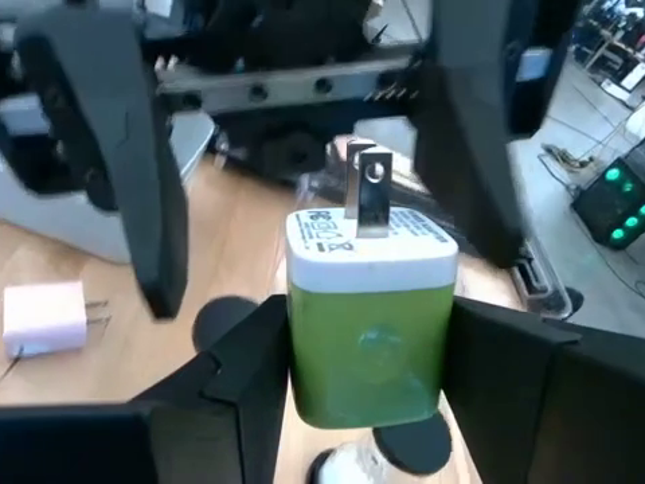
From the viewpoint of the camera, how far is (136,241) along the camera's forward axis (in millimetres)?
80

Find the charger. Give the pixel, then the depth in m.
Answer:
[368,363], 0.084 m

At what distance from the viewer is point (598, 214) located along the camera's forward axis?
3.238 m

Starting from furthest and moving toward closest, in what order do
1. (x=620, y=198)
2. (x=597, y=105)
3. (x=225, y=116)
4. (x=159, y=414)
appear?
(x=597, y=105), (x=620, y=198), (x=225, y=116), (x=159, y=414)

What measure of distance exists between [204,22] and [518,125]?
0.378 feet

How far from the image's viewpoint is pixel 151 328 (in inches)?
12.64

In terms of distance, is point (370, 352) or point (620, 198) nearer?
point (370, 352)

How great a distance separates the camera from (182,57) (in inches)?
5.12

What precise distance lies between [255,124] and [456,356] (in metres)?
0.100

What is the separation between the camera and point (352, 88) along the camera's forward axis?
5.51 inches

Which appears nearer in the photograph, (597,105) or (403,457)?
(403,457)

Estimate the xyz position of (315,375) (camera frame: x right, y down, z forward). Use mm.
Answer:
(-1, 26, 84)

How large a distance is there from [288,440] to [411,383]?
0.816ft

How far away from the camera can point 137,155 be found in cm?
8.9

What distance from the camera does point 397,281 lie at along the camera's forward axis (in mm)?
78

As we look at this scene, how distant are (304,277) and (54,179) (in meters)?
0.113

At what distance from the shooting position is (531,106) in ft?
0.510

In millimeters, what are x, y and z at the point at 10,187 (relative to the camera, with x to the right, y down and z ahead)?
(-217, -38, 300)
